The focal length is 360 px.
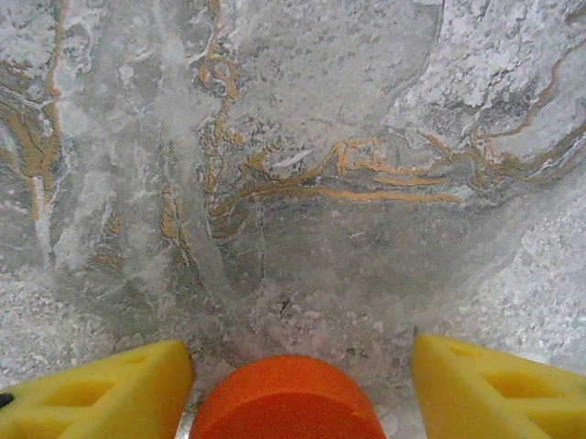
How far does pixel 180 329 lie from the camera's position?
93mm

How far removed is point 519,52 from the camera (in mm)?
96

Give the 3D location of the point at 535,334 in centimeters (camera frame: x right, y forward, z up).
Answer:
(6.9, 10.1, -3.3)

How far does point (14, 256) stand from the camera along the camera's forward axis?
0.09m

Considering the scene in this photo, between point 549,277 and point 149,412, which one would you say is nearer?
point 149,412

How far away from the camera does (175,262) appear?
3.61 inches

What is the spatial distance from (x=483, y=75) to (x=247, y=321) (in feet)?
0.30

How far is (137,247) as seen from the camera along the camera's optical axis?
91 mm

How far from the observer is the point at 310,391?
0.252 ft

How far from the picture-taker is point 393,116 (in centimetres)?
9.4

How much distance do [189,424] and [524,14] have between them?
142 millimetres

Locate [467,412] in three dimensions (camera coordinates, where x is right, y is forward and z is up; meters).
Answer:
(0.032, 0.066, -0.036)

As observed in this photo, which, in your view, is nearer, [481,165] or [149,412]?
[149,412]

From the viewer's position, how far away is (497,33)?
95 mm

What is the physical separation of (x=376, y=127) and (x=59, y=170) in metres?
0.08

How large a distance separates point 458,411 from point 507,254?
0.162 ft
